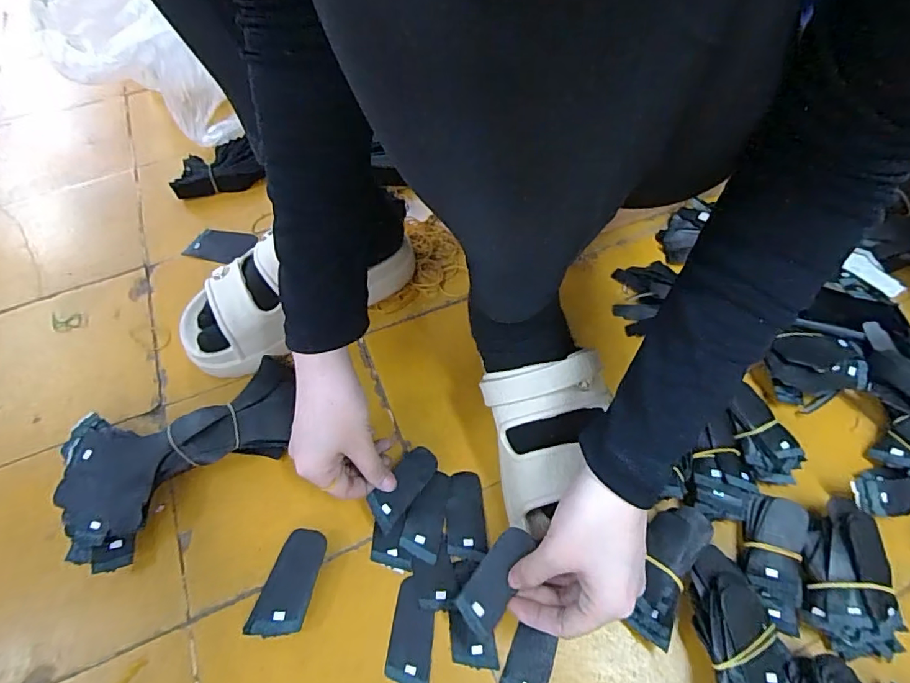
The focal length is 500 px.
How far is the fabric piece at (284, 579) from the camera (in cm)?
38.8
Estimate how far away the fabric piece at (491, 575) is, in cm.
34.8
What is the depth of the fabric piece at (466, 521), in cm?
42.3
